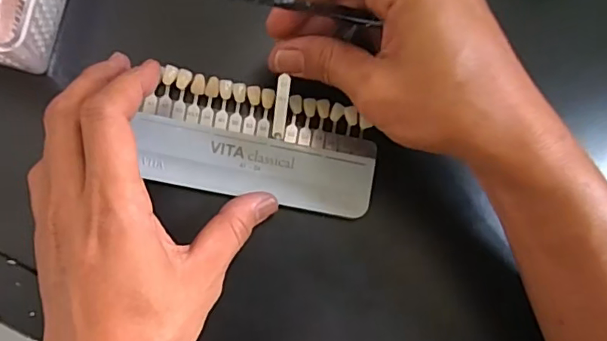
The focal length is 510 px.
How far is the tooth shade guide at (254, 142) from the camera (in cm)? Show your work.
Opposite edges: (133, 119), (376, 165)
True size ≈ 14.5 cm
Size in pixels = sqrt((376 - 133)^2 + (165 - 119)^2) = 247 px
Distance from the camera = focal length * true size / size in pixels = 510 * 14.5 / 247 = 29.9 cm
